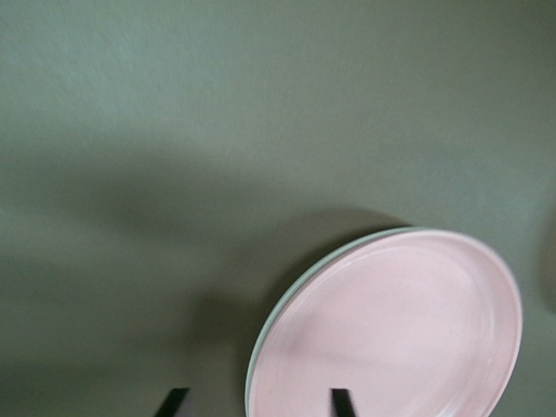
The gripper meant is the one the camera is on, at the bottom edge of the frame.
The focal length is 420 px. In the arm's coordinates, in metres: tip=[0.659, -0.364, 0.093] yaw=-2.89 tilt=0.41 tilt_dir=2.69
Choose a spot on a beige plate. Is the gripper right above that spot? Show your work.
Beige plate: at (391, 339)
Spot straight below the gripper: (217, 304)
Error right in the image ≈ 0.114 m
Error up in the image ≈ -0.040 m
Image right, in the arm's axes = (cos(yaw), sin(yaw)) = (cos(-2.89), sin(-2.89)) = (-0.969, -0.249)
Image up, in the arm's axes = (-sin(yaw), cos(yaw)) = (0.249, -0.969)
Move = error right × image right + error up × image up = 0.114 × (-0.969, -0.249) + (-0.040) × (0.249, -0.969) = (-0.120, 0.010) m
Target = tip + move = (0.659, -0.364) + (-0.120, 0.010) = (0.539, -0.354) m
Distance to move = √((-0.120)² + 0.010²) = 0.120 m
Lined up (within 0.02 m)? 0.120 ≥ 0.02, so no
